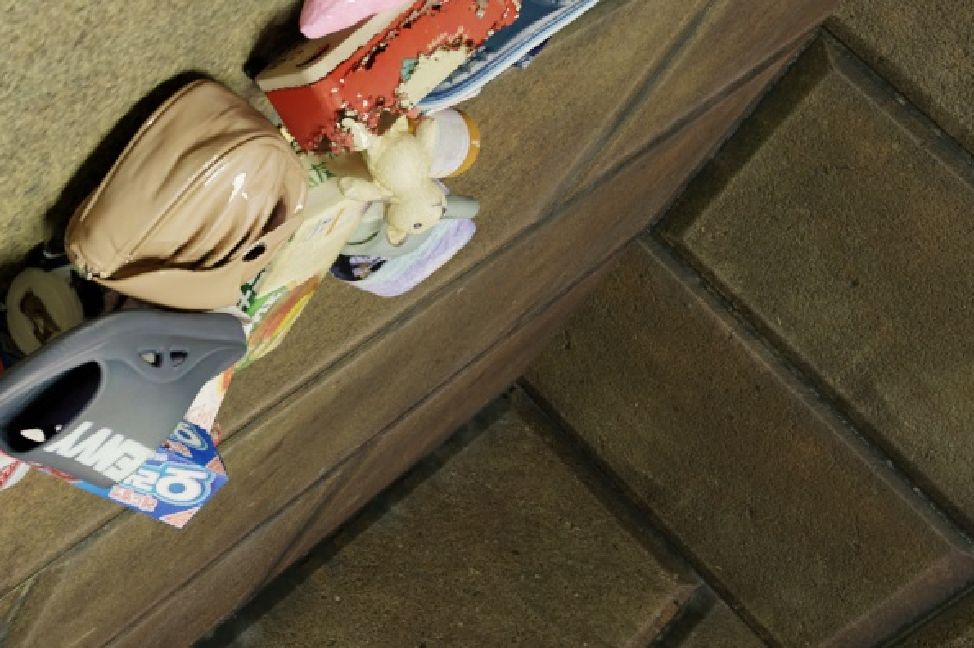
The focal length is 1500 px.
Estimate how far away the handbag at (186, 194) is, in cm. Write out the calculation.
Edge pixels: (252, 104), (106, 288)
Physical span ≈ 15.2 cm
Span in the image = √((252 - 106)² + (288 - 104)²) = 235 px
Depth = focal length · physical span / span in the image = 1500 · 15.2 / 235 = 97.0 cm
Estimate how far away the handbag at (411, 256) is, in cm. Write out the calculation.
Edge pixels: (445, 187), (378, 295)
Physical span ≈ 12.6 cm
Span in the image = √((445 - 378)² + (295 - 187)²) = 127 px
Depth = focal length · physical span / span in the image = 1500 · 12.6 / 127 = 148.8 cm
